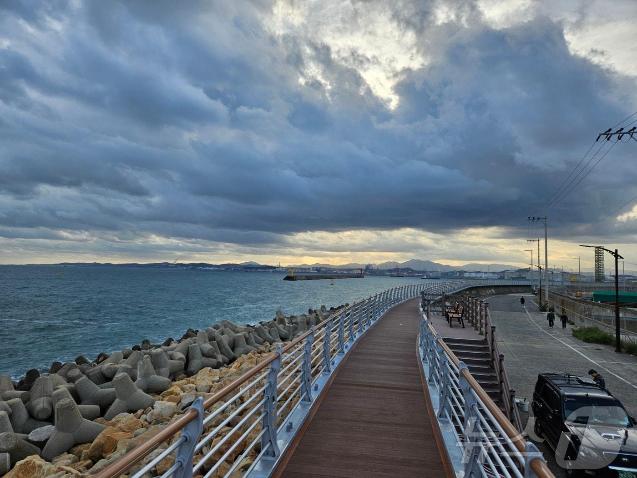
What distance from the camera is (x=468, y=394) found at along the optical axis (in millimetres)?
3969

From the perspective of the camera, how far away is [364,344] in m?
11.7

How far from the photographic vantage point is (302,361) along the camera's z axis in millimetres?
5898

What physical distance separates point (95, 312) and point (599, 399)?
45353 millimetres

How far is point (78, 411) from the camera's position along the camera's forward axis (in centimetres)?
822

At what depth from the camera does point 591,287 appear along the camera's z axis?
72500mm

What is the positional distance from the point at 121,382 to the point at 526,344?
22146mm

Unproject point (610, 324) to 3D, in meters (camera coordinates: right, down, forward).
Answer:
(20.83, 6.08, 28.11)

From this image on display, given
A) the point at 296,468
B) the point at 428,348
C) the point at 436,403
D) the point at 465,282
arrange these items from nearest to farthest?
the point at 296,468, the point at 436,403, the point at 428,348, the point at 465,282

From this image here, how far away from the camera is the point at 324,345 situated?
797 centimetres

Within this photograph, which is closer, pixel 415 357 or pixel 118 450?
pixel 118 450

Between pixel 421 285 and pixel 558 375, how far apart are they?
35766mm

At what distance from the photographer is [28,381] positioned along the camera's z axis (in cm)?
1335

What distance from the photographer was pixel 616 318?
2220 centimetres

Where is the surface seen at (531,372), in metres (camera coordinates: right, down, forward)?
(9.31, 5.84, 17.27)

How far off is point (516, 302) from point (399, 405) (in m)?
54.3

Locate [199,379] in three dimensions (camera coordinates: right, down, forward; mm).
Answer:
(-3556, 4211, 11836)

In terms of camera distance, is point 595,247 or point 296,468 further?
point 595,247

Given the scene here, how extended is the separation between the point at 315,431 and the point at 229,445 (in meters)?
1.55

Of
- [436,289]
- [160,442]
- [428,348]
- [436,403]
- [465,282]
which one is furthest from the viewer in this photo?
[465,282]

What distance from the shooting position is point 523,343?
2403cm

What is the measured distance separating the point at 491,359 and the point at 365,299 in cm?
472

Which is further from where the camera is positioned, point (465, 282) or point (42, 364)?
point (465, 282)
